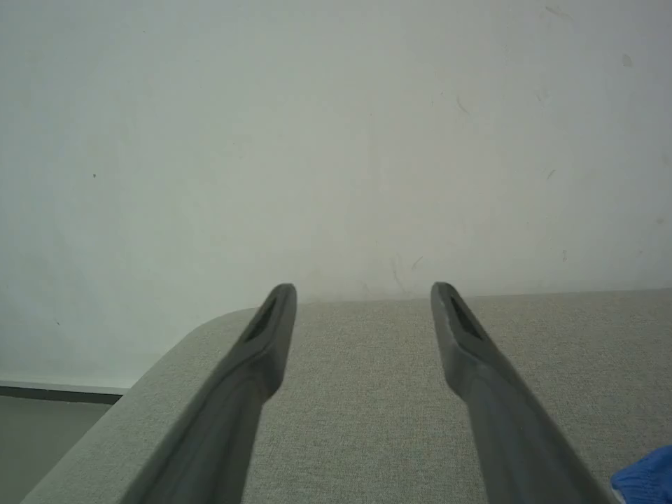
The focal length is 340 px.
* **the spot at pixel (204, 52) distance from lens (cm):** 51.4
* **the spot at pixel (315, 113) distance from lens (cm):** 50.7
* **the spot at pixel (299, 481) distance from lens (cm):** 23.1
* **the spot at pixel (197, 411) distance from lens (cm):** 6.8
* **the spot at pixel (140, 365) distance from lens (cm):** 85.8
